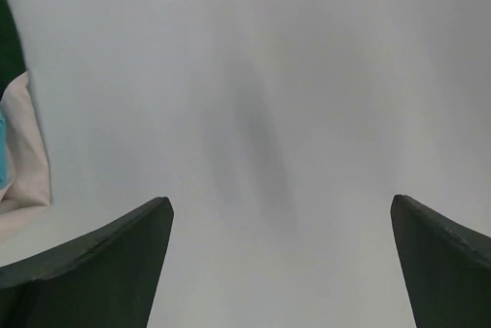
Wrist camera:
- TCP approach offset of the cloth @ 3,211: 8.7 cm.
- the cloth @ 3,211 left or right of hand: Left.
